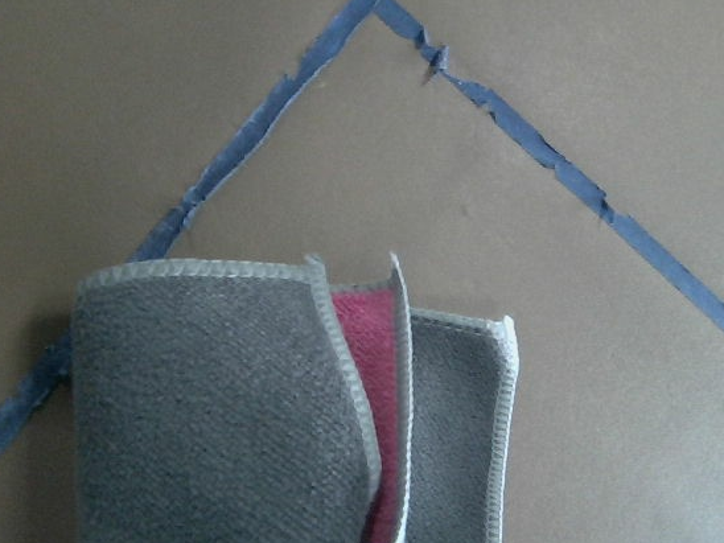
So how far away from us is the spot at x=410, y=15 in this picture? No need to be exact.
24 centimeters, roughly.
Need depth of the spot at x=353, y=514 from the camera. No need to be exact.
It's roughly 17 centimeters from the lens.
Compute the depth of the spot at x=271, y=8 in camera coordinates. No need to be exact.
Maybe 22 centimeters.
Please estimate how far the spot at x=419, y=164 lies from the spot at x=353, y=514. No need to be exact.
Roughly 13 centimeters.
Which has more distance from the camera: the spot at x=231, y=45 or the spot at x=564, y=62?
The more distant is the spot at x=564, y=62.
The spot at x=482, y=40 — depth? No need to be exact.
Roughly 25 centimeters.
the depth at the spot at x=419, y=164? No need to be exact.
Estimated at 24 centimeters.
